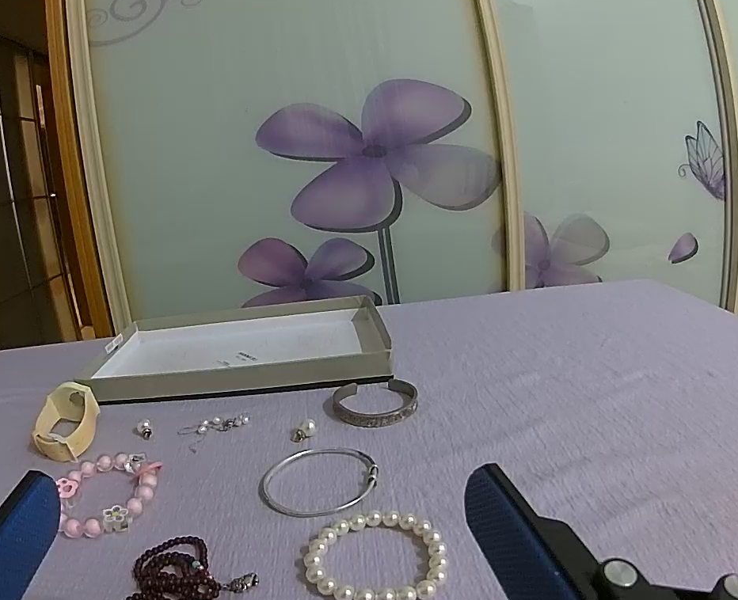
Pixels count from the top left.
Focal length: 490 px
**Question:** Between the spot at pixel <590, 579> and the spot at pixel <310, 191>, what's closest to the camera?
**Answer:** The spot at pixel <590, 579>

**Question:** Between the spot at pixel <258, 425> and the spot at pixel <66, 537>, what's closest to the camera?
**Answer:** The spot at pixel <66, 537>

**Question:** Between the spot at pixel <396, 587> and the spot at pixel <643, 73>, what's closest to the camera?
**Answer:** The spot at pixel <396, 587>

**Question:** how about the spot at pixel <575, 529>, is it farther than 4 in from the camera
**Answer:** Yes

